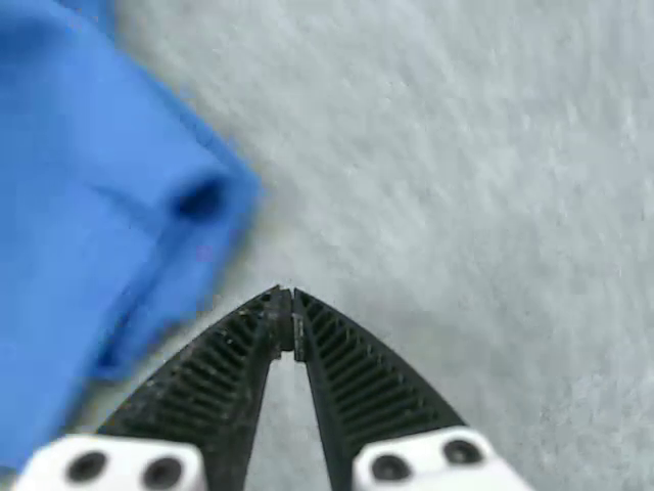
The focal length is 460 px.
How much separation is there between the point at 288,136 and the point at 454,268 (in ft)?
0.30

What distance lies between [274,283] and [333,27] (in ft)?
0.34

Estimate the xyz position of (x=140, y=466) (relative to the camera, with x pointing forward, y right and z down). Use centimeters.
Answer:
(7.2, -2.8, 3.5)

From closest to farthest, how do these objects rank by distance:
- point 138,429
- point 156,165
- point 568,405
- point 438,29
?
point 138,429 < point 156,165 < point 438,29 < point 568,405

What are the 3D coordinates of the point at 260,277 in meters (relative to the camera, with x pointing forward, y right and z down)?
(0.186, -0.024, 0.015)

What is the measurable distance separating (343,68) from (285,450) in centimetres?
15.8

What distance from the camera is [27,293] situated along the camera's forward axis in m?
0.17

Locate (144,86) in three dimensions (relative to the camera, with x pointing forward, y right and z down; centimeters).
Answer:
(16.3, -6.2, -5.4)

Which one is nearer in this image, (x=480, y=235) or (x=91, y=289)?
(x=91, y=289)

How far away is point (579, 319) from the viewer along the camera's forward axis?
22.0 centimetres

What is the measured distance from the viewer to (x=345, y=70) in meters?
0.19

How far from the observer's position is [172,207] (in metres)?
0.17

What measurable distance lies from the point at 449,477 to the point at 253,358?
49 mm

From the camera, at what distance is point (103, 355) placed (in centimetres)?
17.4

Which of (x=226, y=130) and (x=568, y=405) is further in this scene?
(x=568, y=405)

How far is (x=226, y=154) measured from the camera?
176 millimetres

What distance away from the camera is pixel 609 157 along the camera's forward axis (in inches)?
8.50

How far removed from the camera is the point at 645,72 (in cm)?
21.6

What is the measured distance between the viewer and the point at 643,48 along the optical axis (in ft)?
0.70

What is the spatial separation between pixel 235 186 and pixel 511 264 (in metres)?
0.13

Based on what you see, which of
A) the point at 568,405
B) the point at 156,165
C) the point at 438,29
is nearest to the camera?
the point at 156,165

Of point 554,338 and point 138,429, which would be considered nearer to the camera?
point 138,429
